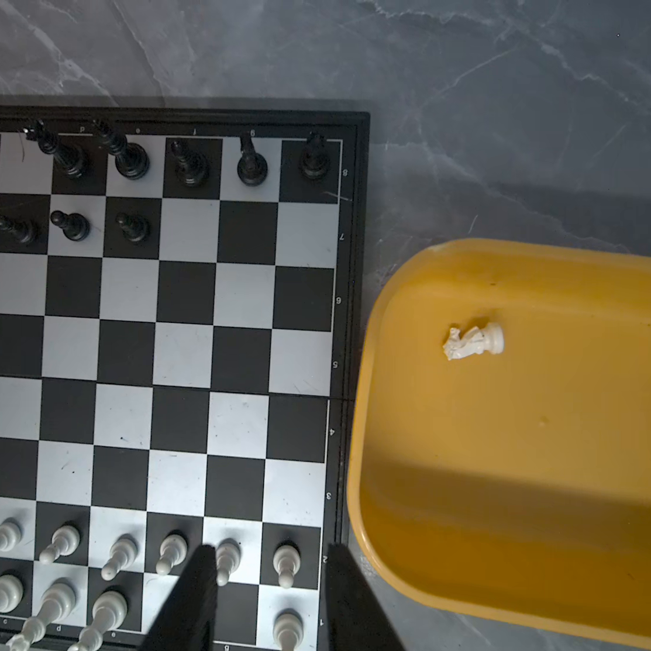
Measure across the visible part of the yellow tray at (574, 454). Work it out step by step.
True span ≈ 16.3 cm
Opposite edges: (587, 637), (633, 256)
Span in the image = sqrt((633 - 587)^2 + (637 - 256)^2) = 384 px
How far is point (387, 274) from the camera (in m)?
0.251
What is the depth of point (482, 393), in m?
0.242
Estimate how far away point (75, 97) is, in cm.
26.7
